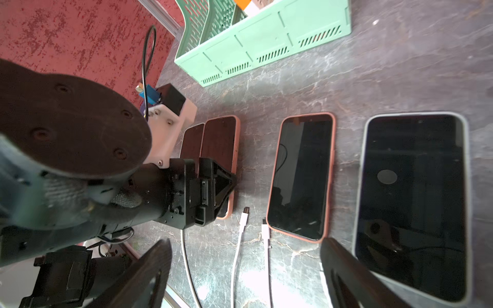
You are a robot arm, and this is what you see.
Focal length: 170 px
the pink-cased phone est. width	0.074 meters
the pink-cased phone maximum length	0.151 meters
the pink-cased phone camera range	0.224 meters
